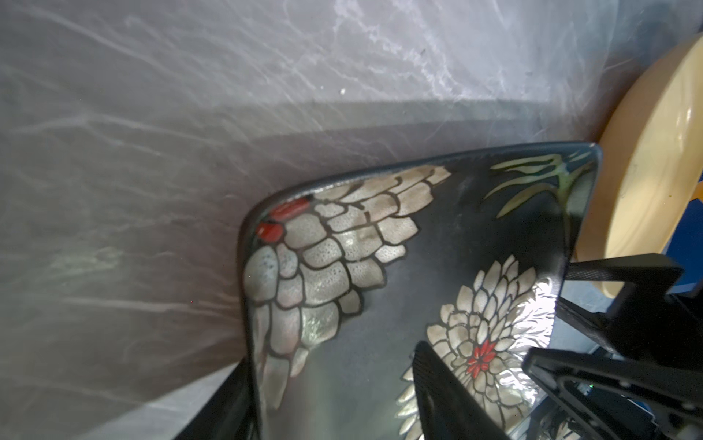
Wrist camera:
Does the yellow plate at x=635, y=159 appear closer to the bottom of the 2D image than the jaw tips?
no
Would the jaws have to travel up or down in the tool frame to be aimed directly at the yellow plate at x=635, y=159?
up
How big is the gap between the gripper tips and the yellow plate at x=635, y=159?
21.5 cm
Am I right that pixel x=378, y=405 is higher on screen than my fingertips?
no
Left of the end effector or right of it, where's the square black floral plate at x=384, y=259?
right
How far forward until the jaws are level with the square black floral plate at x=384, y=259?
2.5 cm
